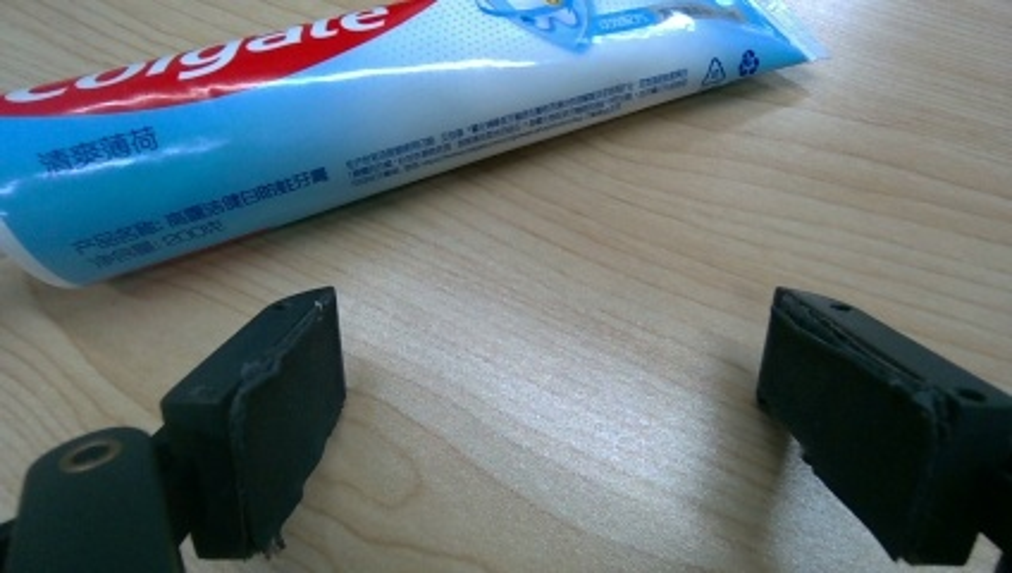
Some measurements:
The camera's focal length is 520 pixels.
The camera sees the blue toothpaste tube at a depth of 9 centimetres.
